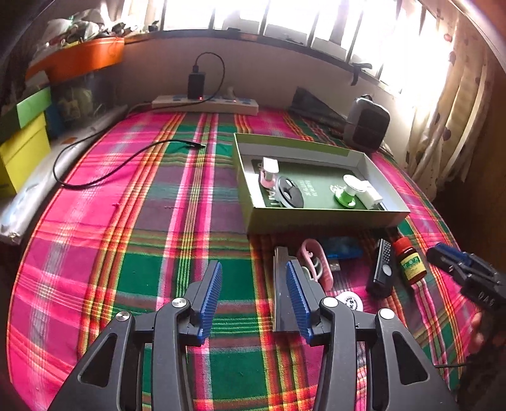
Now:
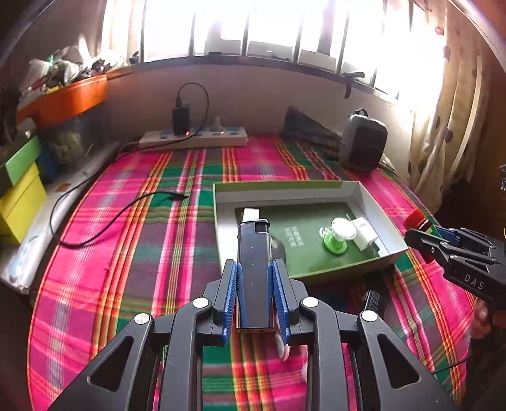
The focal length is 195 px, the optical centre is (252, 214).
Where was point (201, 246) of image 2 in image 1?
[220, 187]
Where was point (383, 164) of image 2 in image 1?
[383, 149]
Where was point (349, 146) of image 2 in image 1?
[354, 125]
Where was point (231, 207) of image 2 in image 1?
[248, 158]
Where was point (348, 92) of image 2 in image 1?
[355, 80]
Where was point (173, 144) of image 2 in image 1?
[186, 106]
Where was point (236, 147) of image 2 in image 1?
[247, 115]
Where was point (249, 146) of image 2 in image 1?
[260, 116]
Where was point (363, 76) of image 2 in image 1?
[370, 67]
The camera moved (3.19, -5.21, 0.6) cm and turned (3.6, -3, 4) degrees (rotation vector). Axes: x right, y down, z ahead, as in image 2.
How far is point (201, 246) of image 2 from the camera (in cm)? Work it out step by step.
In image 1: (220, 187)
Lens distortion: small
Corrected for the turn = (220, 187) rotated by (-3.6, 3, -4) degrees = (229, 201)
Parallax in y = 201 - 246 = -45 px
Pixels from centre = 201 - 214 = -13 px
Depth = (focal length * move down - pixels from centre * move ahead) / parallax = (195 * (-5.21) - (-13) * 0.6) / (-45) = (-1015.95 - (-7.8)) / (-45) = -1008.15 / (-45) = 22.4 cm
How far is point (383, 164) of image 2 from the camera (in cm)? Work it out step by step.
In image 1: (383, 149)
Lens distortion: too large to triangulate
Depth by eye: about 46.3 cm
